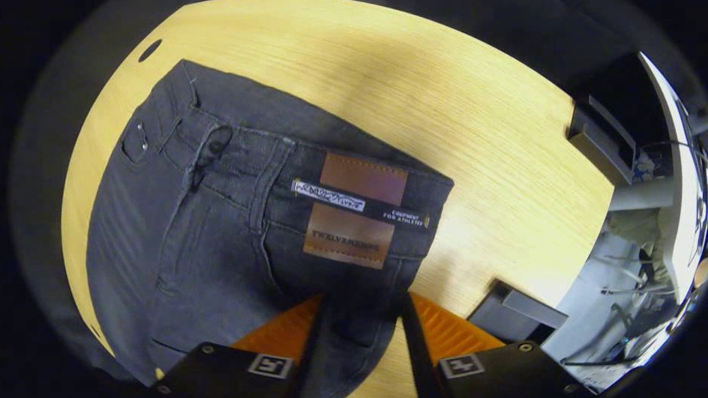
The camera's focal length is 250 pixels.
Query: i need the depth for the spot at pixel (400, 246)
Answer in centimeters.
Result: Around 13.2 centimeters.
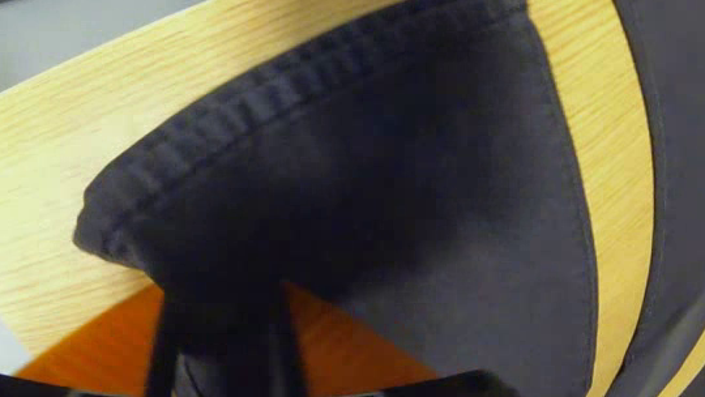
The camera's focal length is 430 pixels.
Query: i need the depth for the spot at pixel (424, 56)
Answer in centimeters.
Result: Around 14.3 centimeters.
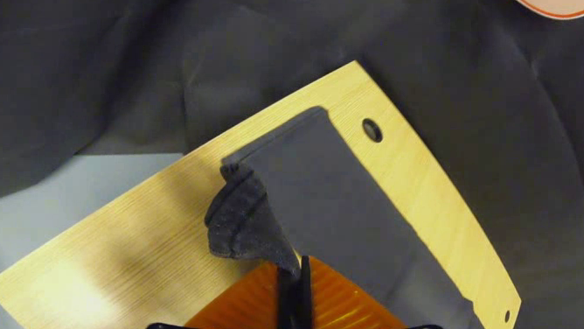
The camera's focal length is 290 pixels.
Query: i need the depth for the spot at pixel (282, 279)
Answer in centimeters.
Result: Around 11.8 centimeters.
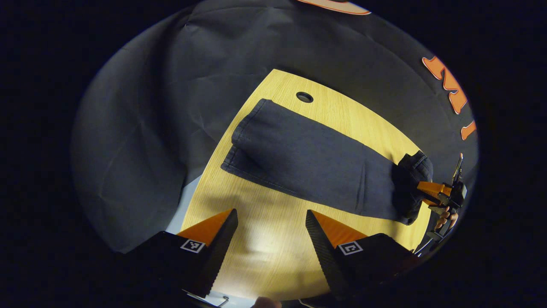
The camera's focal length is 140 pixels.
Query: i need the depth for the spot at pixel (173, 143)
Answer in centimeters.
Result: Around 60.2 centimeters.
